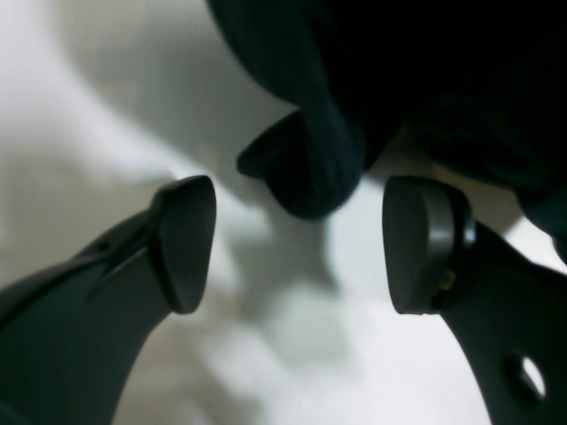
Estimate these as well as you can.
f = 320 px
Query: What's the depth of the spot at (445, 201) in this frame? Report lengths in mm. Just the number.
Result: 76
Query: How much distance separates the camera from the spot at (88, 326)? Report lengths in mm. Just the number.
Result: 68
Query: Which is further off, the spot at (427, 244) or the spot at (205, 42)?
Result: spot at (205, 42)
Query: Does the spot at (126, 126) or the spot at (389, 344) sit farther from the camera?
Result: spot at (126, 126)
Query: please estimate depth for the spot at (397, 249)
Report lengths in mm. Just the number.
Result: 93
